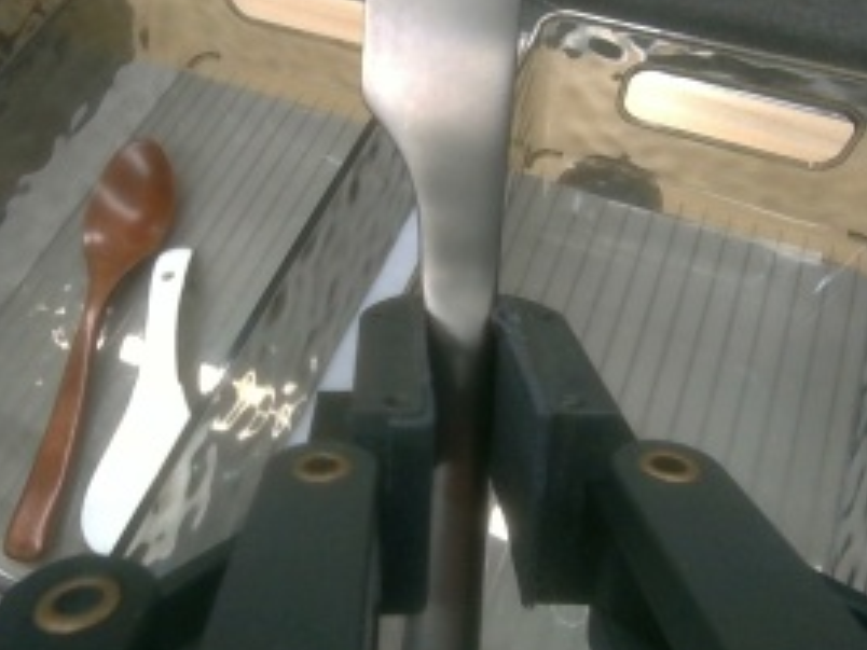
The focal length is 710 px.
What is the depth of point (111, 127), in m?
0.33
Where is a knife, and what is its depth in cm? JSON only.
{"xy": [153, 422], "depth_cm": 26.4}
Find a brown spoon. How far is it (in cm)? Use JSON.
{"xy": [131, 215], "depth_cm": 30.1}
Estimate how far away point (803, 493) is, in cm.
24.3
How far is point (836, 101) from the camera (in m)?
0.24
